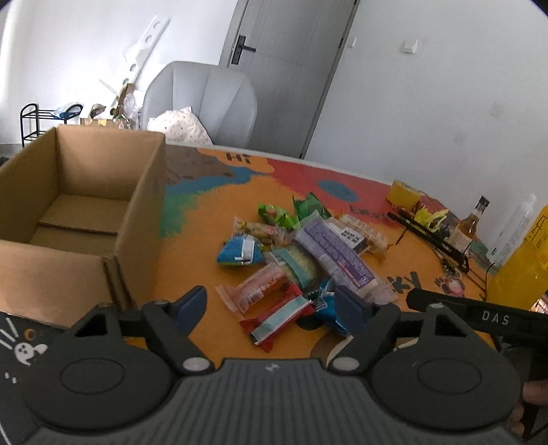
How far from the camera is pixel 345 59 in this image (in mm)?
1577

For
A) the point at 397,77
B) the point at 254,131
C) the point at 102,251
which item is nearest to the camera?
the point at 102,251

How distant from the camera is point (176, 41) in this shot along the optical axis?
1371 mm

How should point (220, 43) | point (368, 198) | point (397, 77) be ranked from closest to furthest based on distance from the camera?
1. point (368, 198)
2. point (397, 77)
3. point (220, 43)

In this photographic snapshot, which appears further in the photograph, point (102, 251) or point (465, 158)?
point (465, 158)

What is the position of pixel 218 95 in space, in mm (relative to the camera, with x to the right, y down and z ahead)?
(-223, -567, 959)

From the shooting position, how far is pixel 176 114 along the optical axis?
854 mm

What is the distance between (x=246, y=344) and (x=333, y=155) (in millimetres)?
1690

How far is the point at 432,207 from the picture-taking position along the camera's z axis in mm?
684

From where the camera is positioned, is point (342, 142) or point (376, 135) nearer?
point (376, 135)

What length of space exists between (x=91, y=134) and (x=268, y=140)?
1918mm

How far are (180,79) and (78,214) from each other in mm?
893

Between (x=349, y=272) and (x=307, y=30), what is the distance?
2.00 m

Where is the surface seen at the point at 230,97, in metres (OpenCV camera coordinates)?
(-0.171, -0.556, 0.961)

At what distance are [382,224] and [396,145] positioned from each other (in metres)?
0.86

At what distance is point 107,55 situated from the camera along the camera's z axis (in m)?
1.26

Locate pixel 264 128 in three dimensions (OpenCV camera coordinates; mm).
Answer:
(-53, -820, 1966)

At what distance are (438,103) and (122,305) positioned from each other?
122.7 cm

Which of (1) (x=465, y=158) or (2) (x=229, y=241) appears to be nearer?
(2) (x=229, y=241)

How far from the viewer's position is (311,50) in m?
1.60

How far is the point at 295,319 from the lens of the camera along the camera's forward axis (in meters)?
0.24

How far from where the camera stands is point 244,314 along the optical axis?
226mm

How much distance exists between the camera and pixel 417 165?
97.9cm
